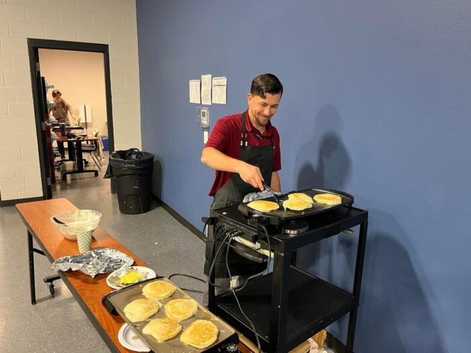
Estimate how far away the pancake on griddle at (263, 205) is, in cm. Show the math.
Endpoints: (247, 206), (279, 206)
Real span ≈ 12.7 cm
Apparent span = 279 - 247 = 32 px
Focal length ≈ 340 px
Distance from the camera = focal length · real span / apparent span = 340 · 12.7 / 32 = 134.9 cm
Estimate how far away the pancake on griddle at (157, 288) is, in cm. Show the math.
Endpoints: (142, 292), (176, 287)
Real span ≈ 13.1 cm
Apparent span = √((176 - 142)² + (292 - 287)²) = 34 px
Distance from the camera = focal length · real span / apparent span = 340 · 13.1 / 34 = 131.0 cm
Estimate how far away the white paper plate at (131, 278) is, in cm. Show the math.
Endpoints: (106, 284), (152, 269)
Real span ≈ 21.6 cm
Apparent span = √((152 - 106)² + (284 - 269)²) = 48 px
Distance from the camera = focal length · real span / apparent span = 340 · 21.6 / 48 = 153.0 cm
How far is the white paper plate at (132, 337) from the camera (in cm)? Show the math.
Endpoints: (122, 325), (148, 352)
Real span ≈ 12.7 cm
Apparent span = √((148 - 122)² + (352 - 325)²) = 37 px
Distance from the camera = focal length · real span / apparent span = 340 · 12.7 / 37 = 116.7 cm
